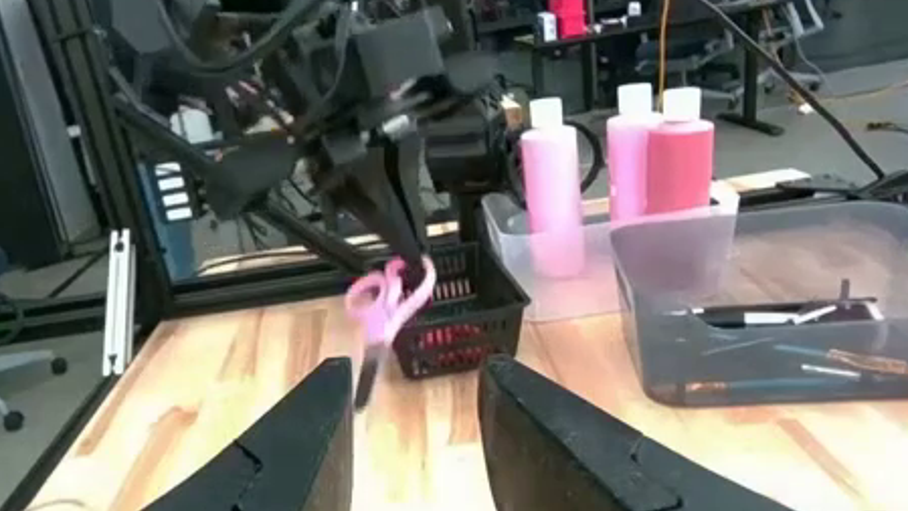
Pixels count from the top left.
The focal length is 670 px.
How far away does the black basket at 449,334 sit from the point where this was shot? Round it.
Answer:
19 inches
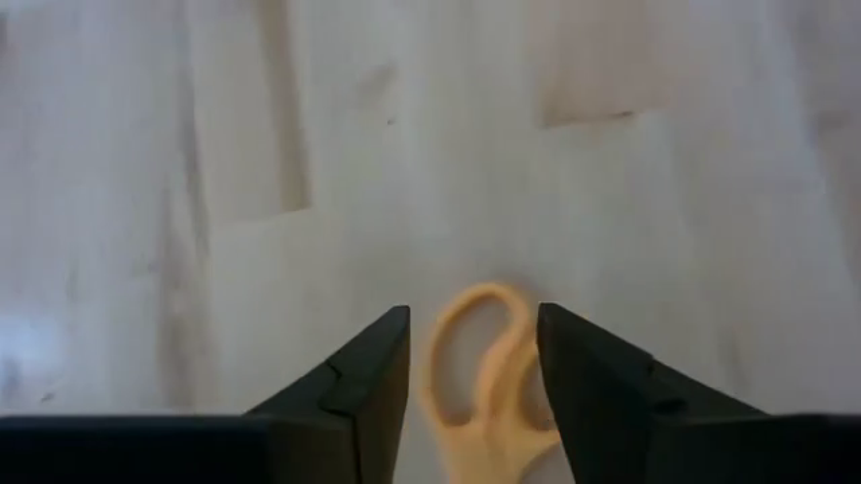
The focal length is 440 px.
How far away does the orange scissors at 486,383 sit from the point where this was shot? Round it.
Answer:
6 inches
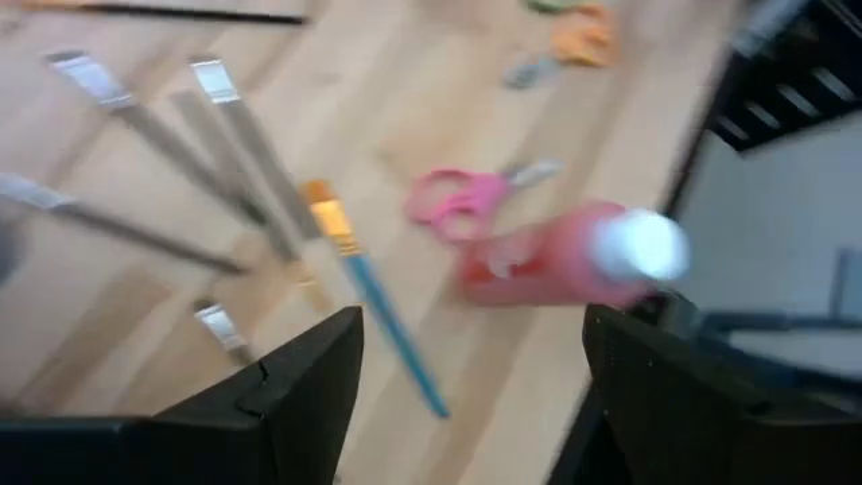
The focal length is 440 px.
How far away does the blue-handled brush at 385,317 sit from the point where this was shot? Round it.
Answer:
12 inches
